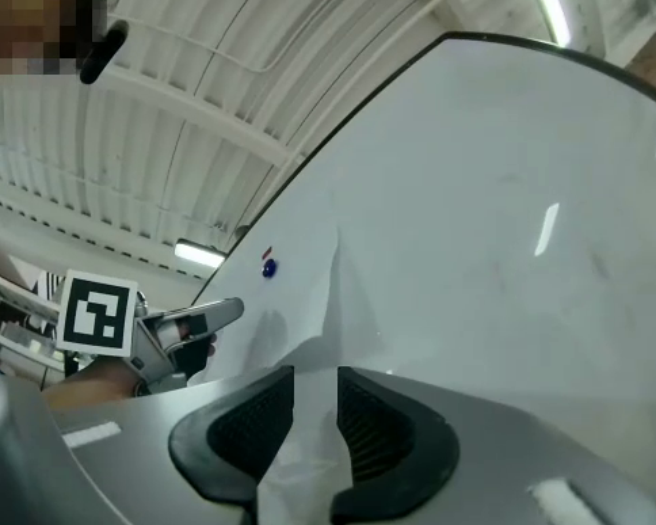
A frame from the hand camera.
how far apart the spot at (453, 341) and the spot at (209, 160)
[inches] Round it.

About 71 in

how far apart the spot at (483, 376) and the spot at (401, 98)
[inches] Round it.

About 13 in

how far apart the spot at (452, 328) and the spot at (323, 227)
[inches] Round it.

About 7 in

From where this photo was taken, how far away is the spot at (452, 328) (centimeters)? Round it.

About 11 cm

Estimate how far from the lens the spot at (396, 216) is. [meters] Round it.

About 0.17 m

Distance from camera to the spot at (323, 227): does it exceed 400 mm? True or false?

False

